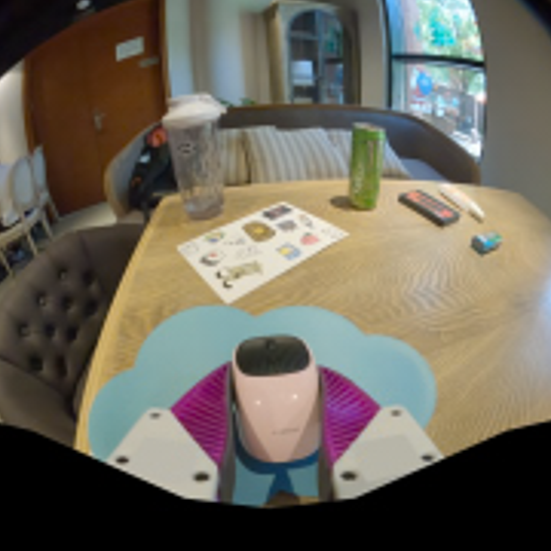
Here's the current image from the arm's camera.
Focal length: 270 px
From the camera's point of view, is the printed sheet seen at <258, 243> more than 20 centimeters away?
Yes.
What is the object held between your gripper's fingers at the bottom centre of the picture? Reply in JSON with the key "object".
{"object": "pink computer mouse with a dark top"}
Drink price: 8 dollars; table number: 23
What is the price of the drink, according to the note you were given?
8 dollars
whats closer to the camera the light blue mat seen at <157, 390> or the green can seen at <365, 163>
light blue mat
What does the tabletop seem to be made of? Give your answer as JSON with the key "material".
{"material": "wood"}
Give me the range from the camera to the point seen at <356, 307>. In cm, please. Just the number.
28.3
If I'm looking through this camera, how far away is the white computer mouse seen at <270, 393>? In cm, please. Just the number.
12.4
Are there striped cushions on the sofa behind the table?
Yes, there are striped cushions on the sofa.
